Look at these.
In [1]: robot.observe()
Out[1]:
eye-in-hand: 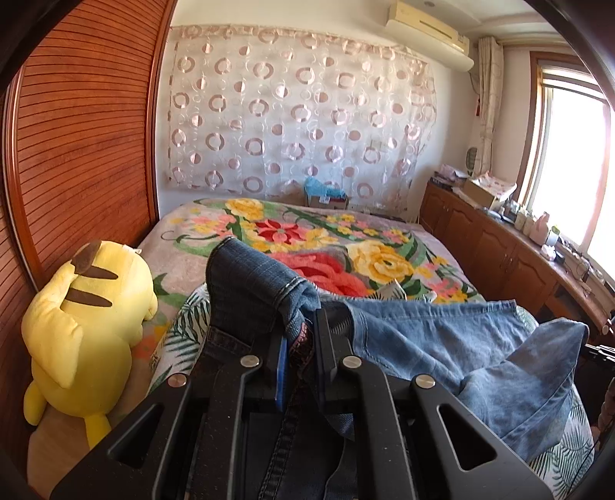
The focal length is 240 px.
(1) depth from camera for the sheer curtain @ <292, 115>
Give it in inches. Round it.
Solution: 62
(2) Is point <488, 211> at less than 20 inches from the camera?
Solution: Nope.
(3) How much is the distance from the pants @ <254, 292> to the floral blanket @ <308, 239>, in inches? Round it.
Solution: 35
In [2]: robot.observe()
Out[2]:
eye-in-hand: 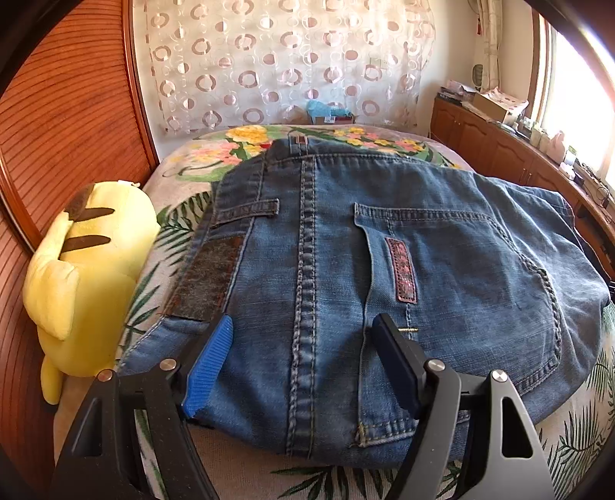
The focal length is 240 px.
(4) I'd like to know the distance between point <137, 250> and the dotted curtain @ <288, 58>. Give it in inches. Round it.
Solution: 67
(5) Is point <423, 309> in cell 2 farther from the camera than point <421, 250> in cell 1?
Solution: Nope.
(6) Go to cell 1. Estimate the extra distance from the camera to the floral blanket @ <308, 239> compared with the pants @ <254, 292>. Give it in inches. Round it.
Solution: 35
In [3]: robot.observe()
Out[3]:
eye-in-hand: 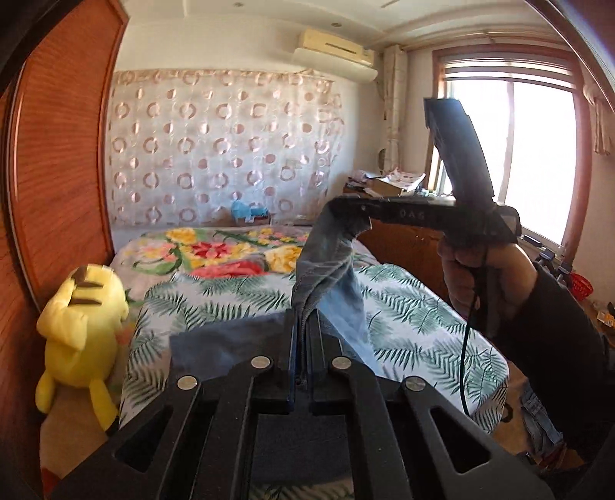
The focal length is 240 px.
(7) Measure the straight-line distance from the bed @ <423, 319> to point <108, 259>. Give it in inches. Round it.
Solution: 55
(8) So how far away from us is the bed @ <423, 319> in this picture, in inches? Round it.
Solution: 18
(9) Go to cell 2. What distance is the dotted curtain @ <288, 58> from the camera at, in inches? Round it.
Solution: 50
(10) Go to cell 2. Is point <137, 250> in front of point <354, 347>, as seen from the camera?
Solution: Nope.
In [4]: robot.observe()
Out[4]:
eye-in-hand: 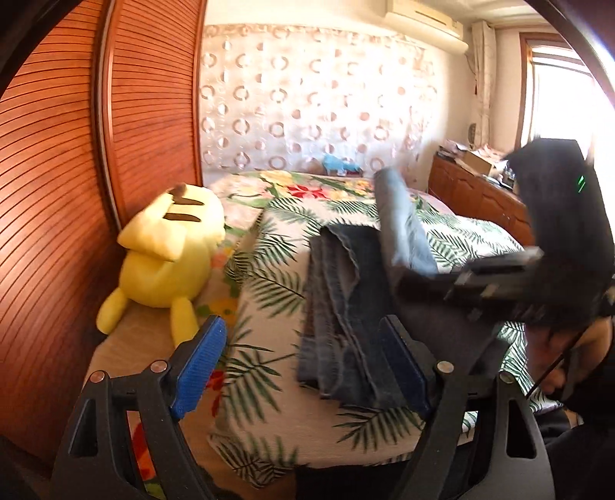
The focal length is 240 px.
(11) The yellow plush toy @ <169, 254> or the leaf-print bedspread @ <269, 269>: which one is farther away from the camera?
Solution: yellow plush toy
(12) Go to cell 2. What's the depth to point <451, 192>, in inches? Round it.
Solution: 6
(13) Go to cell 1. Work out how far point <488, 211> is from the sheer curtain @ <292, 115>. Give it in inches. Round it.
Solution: 64
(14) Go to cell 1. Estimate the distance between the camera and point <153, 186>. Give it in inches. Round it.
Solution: 35
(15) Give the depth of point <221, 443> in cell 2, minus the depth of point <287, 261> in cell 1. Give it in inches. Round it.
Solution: -29
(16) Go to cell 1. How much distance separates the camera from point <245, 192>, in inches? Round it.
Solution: 74
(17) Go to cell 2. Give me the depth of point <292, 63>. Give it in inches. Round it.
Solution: 51
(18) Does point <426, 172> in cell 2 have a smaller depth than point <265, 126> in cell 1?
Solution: Yep.
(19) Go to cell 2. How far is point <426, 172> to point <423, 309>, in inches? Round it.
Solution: 4
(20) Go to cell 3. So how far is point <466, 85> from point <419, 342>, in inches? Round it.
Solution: 87
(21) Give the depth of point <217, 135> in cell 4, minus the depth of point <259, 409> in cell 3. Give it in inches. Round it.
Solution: 71
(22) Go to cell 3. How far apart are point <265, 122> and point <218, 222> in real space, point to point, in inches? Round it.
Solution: 40
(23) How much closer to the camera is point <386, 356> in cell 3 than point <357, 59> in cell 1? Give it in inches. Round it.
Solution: 38
